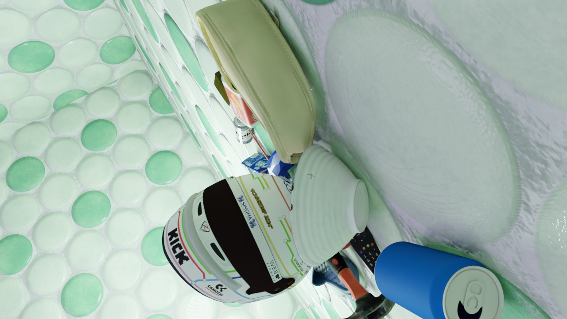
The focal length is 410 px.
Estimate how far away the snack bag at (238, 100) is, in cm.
88.7
